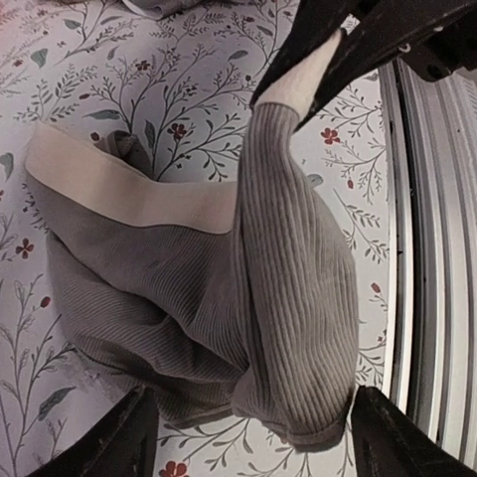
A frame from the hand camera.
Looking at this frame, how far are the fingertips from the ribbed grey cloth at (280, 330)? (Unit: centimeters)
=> Around 3.1 centimeters to the ribbed grey cloth at (280, 330).
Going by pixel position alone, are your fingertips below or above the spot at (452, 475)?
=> In the photo, the fingertips are above the spot at (452, 475).
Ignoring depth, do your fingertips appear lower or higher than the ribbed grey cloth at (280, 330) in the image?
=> The fingertips are lower in the image.
